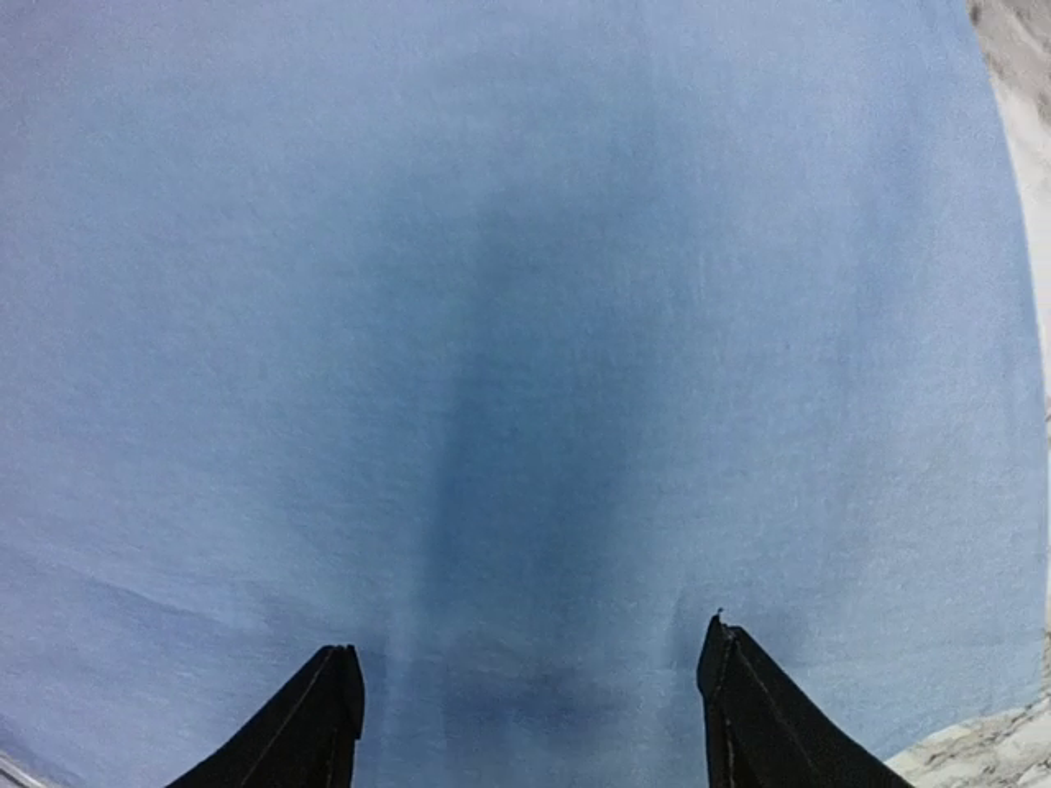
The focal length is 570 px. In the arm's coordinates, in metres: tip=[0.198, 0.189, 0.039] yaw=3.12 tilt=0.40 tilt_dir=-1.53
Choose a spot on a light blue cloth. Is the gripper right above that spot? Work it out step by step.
Light blue cloth: pixel (477, 340)
Where the gripper would land: (519, 629)
Offset right in the picture ~ -0.008 m
Offset up in the picture ~ 0.060 m
Picture right, in the arm's axes = (cos(yaw), sin(yaw)) = (cos(3.12), sin(3.12)) = (-1.000, 0.022)
Picture up, in the arm's axes = (-sin(yaw), cos(yaw)) = (-0.022, -1.000)
Move = offset right * picture right + offset up * picture up = -0.008 * (-1.000, 0.022) + 0.060 * (-0.022, -1.000) = (0.007, -0.060) m
New position = tip + move = (0.198, 0.189) + (0.007, -0.060) = (0.205, 0.129) m
Distance to move = sqrt(0.007**2 + (-0.060)**2) = 0.060 m
Lined up (within 0.02 m)? 0.060 >= 0.02, so no
